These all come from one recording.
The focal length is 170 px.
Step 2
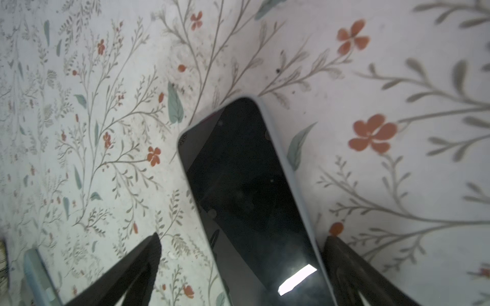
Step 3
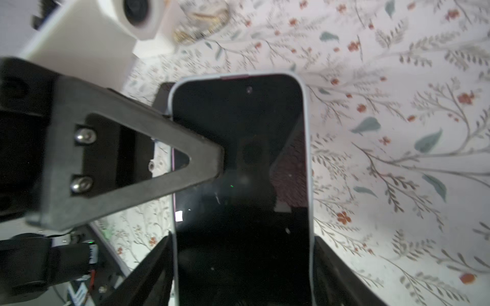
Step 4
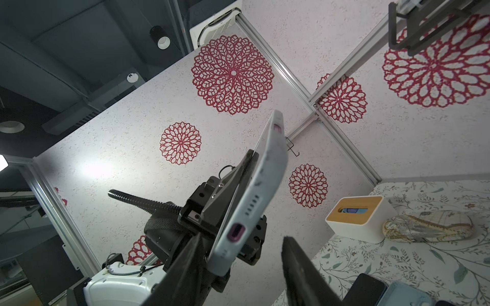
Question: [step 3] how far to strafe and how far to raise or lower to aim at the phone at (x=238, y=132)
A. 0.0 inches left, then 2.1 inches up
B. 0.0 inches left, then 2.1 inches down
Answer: A

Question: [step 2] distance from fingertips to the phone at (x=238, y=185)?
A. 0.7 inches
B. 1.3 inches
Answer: B

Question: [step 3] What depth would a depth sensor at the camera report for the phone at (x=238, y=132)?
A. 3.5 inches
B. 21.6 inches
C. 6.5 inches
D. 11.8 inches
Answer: A

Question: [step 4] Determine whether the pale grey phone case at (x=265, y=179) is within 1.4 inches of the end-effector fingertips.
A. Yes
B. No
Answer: B

